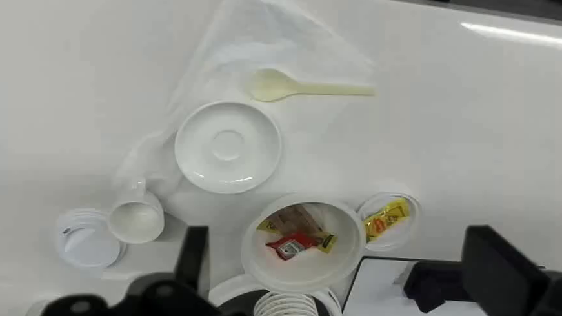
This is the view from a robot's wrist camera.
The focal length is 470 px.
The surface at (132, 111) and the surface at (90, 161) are 0.082m apart.
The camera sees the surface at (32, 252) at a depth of 0.580m.
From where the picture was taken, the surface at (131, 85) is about 0.495m away.
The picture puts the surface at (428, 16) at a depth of 0.507m.
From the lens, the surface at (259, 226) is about 0.577m away.
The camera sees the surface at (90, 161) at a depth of 0.532m.
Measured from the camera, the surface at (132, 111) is 0.509m away.
